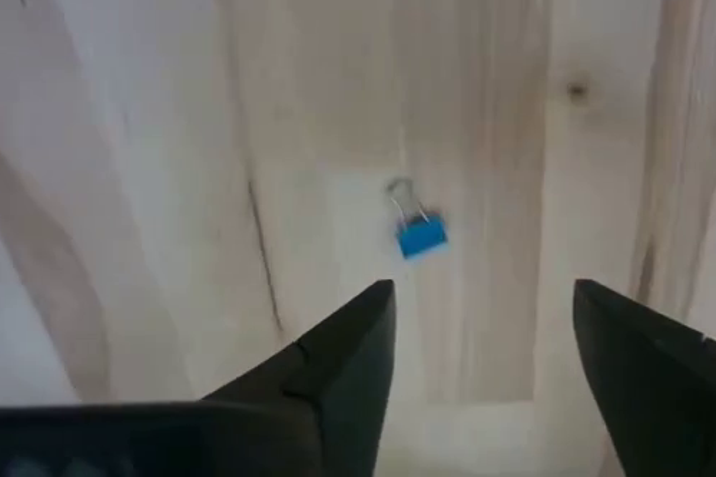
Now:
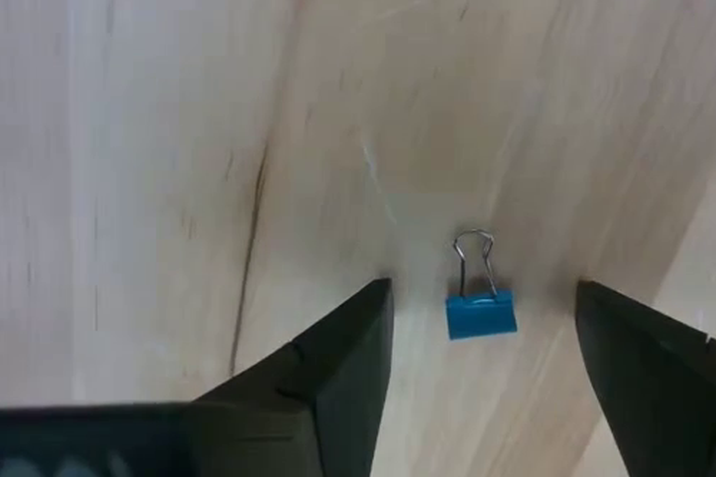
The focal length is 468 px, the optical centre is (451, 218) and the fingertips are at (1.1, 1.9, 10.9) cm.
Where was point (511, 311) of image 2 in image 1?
[437, 227]
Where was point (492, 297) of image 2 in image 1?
[423, 222]
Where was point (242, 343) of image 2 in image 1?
[279, 304]
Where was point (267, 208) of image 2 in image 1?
[263, 207]
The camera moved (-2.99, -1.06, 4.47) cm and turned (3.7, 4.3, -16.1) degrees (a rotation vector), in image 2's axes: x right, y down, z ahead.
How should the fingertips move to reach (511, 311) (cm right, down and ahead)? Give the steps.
Match in image 1: (437, 227)
Lens distortion: small
Without the rotation = (437, 227) rotated by (-3.7, -4.3, 16.1) degrees = (396, 248)
Parallax in x = 396 − 511 = -115 px
Pixels from centre = 396 − 451 = -55 px
Depth = (focal length × move right − pixels from centre × move ahead) / parallax = (468 × (-2.99) − (-55) × 4.47) / (-115) = (-1399.32 − (-245.85)) / (-115) = -1153.47 / (-115) = 10.0 cm
Right of the camera = (x − centre x) × depth / focal length = (511 − 451) × 10.0 / 468 = 1.3 cm
Down from the camera = (y − centre y) × depth / focal length = (311 − 218) × 10.0 / 468 = 2.0 cm
Offset = (right, down, depth) − fingertips = (1.3, 2.0, 10.0) − (1.1, 1.9, 10.9) = (0.2, 0.1, -0.9) cm
Is that point where the fingertips would close? yes
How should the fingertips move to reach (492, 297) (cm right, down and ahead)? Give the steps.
Match in image 1: (423, 222)
Lens distortion: small
Without the rotation = (423, 222) rotated by (-3.7, -4.3, 16.1) degrees = (384, 239)
Parallax in x = 384 − 492 = -108 px
Pixels from centre = 384 − 451 = -67 px
Depth = (focal length × move right − pixels from centre × move ahead) / parallax = (468 × (-2.99) − (-67) × 4.47) / (-108) = (-1399.32 − (-299.49)) / (-108) = -1099.83 / (-108) = 10.2 cm
Right of the camera = (x − centre x) × depth / focal length = (492 − 451) × 10.2 / 468 = 0.9 cm
Down from the camera = (y − centre y) × depth / focal length = (297 − 218) × 10.2 / 468 = 1.7 cm
Offset = (right, down, depth) − fingertips = (0.9, 1.7, 10.2) − (1.1, 1.9, 10.9) = (-0.2, -0.2, -0.7) cm
Is that point where the fingertips would close? yes
